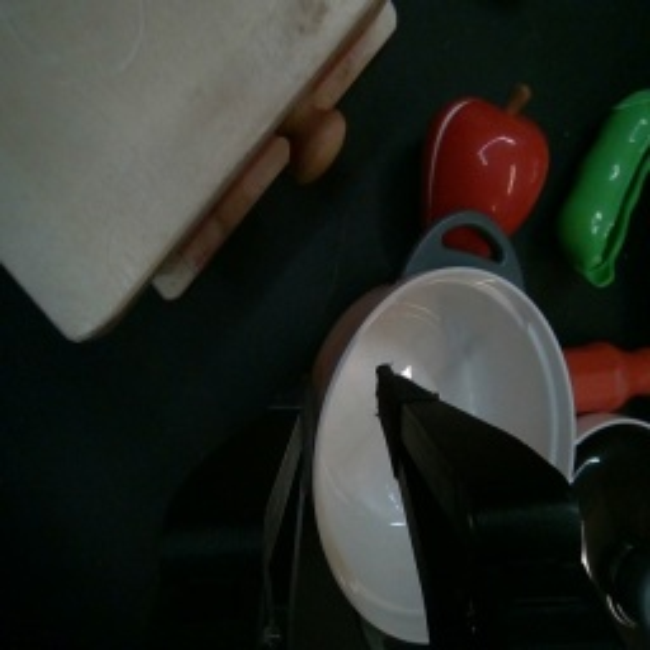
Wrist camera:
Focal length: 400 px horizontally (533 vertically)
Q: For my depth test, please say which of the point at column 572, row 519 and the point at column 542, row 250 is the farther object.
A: The point at column 542, row 250.
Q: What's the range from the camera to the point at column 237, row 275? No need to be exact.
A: 182 mm.
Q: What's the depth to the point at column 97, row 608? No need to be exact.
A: 181 mm.
